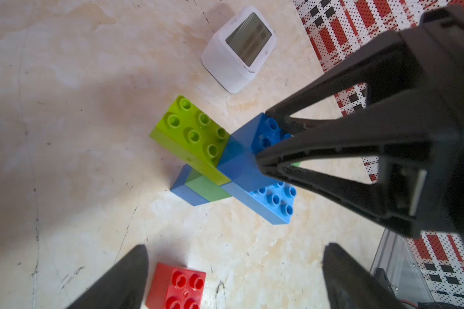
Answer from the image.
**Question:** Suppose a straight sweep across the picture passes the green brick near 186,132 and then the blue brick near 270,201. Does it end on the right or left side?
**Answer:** right

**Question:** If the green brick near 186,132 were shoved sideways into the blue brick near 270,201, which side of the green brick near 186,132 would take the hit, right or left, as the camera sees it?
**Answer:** right

